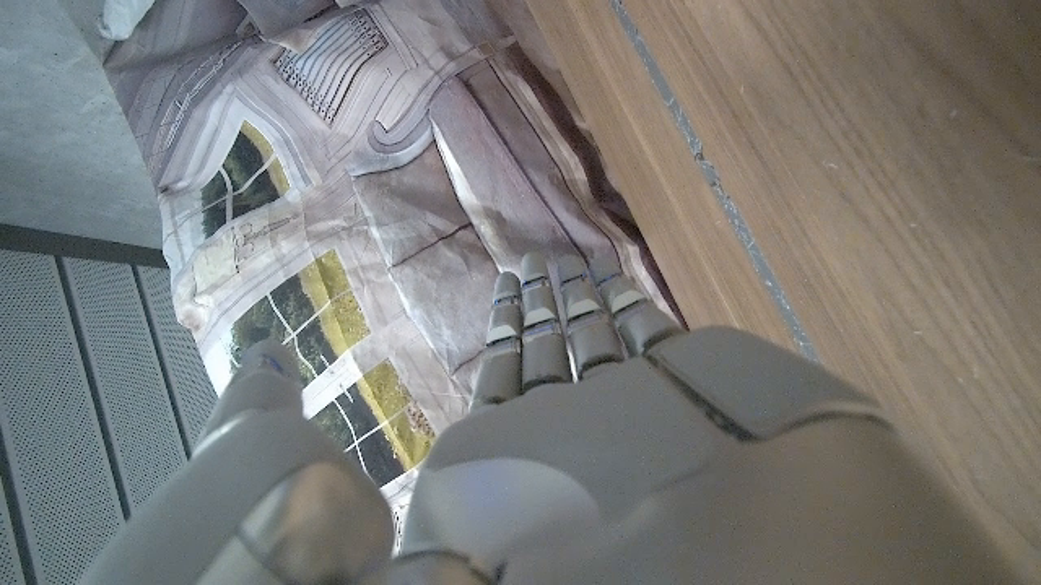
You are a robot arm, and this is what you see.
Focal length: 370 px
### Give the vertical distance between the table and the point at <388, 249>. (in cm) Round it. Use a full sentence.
The point at <388, 249> is 36 centimetres above the table.

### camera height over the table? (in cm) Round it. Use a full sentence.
The lens's height over the table is 14 centimetres.

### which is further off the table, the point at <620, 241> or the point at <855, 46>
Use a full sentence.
Of the point at <620, 241> and the point at <855, 46>, the point at <620, 241> is higher.

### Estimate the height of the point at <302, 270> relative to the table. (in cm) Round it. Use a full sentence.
Measured up from the table, the point at <302, 270> is at 49 centimetres.

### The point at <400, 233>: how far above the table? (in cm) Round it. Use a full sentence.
Measured up from the table, the point at <400, 233> is at 33 centimetres.

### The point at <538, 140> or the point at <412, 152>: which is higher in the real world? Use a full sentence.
Of the point at <538, 140> and the point at <412, 152>, the point at <412, 152> is higher.

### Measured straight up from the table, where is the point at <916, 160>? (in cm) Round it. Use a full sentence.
The point at <916, 160> is 0 centimetres above the table.

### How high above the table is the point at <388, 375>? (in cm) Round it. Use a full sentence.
Relative to the table, the height of the point at <388, 375> is 42 centimetres.

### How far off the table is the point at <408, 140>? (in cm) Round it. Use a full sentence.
Measured up from the table, the point at <408, 140> is at 27 centimetres.

